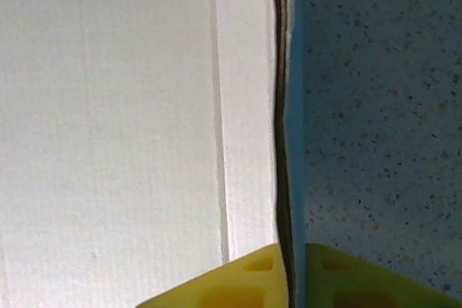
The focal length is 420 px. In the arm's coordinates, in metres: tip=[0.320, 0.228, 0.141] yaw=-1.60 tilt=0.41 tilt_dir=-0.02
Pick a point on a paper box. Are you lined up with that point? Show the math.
Paper box: at (111, 163)
Where the gripper would land: (297, 163)
Error right in the picture ~ -0.100 m
Error up in the picture ~ 0.001 m
Picture right, in the arm's axes = (cos(yaw), sin(yaw)) = (cos(-1.60), sin(-1.60)) = (-0.029, -1.000)
Picture up, in the arm's axes = (-sin(yaw), cos(yaw)) = (1.000, -0.029)
Move = error right * picture right + error up * picture up = -0.100 * (-0.029, -1.000) + 0.001 * (1.000, -0.029) = (0.004, 0.100) m
Goal = tip + move = (0.320, 0.228) + (0.004, 0.100) = (0.324, 0.328) m
Length of the move = sqrt(0.004**2 + 0.100**2) = 0.100 m
Lined up (within 0.02 m)? 0.100 >= 0.02, so no
